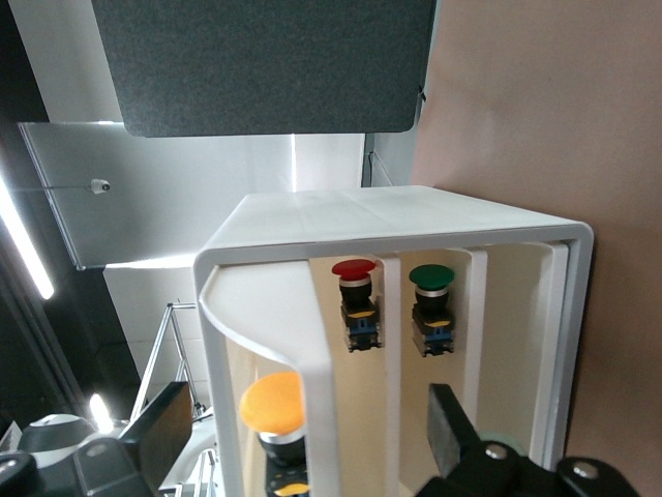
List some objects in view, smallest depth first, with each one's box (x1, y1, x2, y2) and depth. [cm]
- white plastic organizer box: [194, 186, 593, 497]; 23.3 cm
- red push button: [332, 259, 375, 281]; 34.4 cm
- green push button: [410, 264, 455, 291]; 34.9 cm

